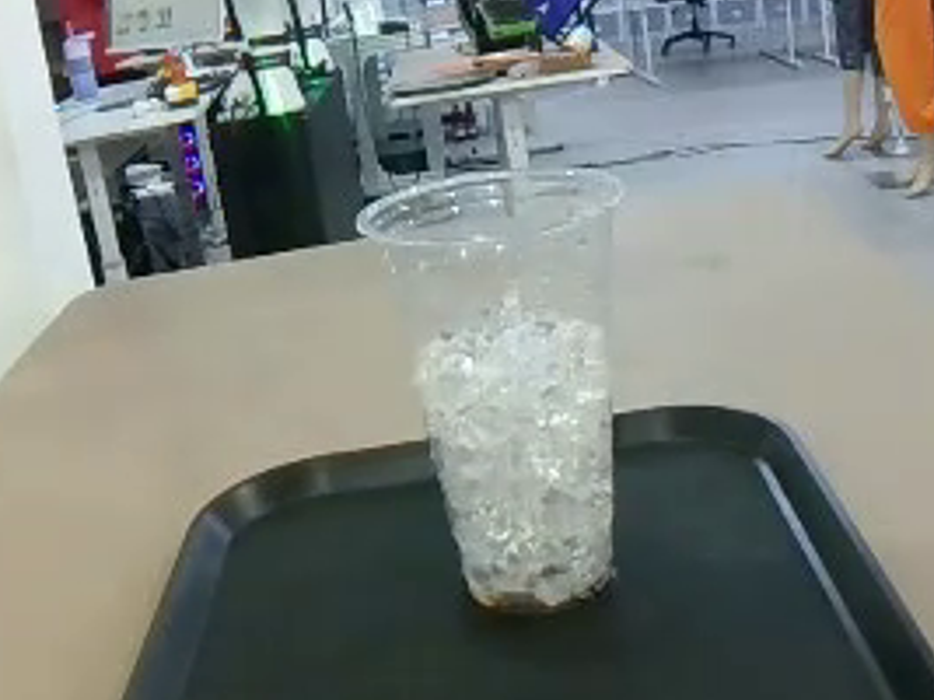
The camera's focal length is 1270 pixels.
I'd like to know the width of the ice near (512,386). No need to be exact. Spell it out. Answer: Six centimetres.
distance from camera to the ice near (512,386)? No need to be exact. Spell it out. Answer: Forty-one centimetres.
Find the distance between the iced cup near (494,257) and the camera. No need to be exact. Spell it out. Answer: Forty centimetres.
